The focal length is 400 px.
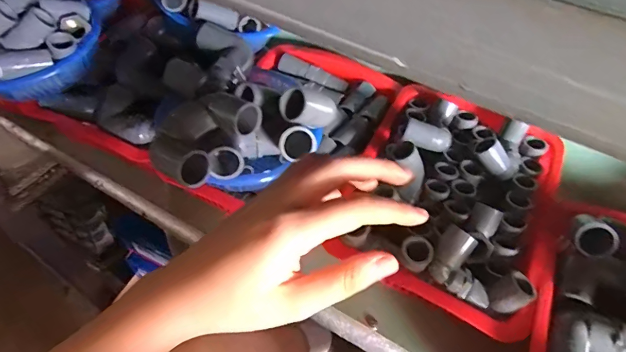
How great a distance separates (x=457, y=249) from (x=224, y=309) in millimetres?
230

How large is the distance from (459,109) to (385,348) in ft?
0.971

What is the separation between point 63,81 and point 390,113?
393 millimetres

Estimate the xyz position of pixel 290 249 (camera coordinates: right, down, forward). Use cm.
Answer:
(-1.2, 3.9, 21.1)

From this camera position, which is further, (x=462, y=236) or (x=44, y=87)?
(x=44, y=87)

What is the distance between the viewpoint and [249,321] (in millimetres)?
222

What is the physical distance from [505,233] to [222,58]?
34.7 centimetres

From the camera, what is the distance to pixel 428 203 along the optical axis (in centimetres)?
43.5

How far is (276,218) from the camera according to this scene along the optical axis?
21.1cm

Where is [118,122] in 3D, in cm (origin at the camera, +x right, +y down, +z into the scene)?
(-22.5, -6.2, 46.2)

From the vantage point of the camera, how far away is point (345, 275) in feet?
0.730

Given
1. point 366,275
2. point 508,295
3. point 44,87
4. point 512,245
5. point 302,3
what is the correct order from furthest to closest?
point 44,87 → point 512,245 → point 508,295 → point 366,275 → point 302,3

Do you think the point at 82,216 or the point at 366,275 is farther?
the point at 82,216

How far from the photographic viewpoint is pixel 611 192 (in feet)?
1.586

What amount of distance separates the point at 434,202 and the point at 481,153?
0.241 feet

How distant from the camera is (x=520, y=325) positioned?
1.143 ft

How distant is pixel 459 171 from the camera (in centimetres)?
45.3

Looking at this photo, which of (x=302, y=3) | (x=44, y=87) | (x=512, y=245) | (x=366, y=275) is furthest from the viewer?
(x=44, y=87)

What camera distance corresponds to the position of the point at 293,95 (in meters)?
0.364

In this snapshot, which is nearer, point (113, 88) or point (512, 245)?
point (512, 245)

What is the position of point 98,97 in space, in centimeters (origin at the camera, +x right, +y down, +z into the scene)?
(-26.5, -9.7, 49.5)

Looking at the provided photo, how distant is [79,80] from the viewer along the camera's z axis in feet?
1.604

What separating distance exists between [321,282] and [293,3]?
15.8cm
